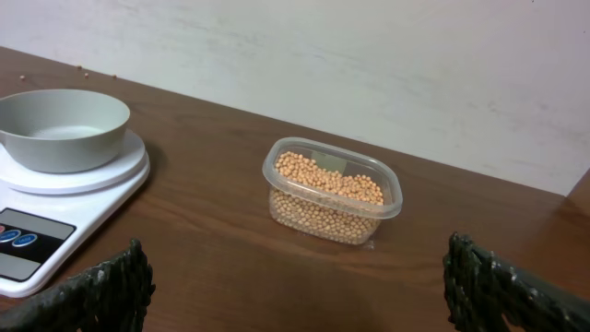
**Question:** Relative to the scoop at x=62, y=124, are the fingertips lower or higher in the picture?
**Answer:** Lower.

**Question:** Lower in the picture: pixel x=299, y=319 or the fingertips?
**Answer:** Pixel x=299, y=319.

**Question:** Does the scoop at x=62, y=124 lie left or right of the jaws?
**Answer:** Left.

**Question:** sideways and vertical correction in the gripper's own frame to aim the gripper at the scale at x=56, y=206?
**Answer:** 0.219 metres to the left, then 0.078 metres down.

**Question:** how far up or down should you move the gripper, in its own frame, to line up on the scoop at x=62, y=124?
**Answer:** 0.030 metres down.

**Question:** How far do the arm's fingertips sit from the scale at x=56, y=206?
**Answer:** Approximately 0.283 metres.

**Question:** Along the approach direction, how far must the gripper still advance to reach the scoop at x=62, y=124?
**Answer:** Approximately 0.257 metres.

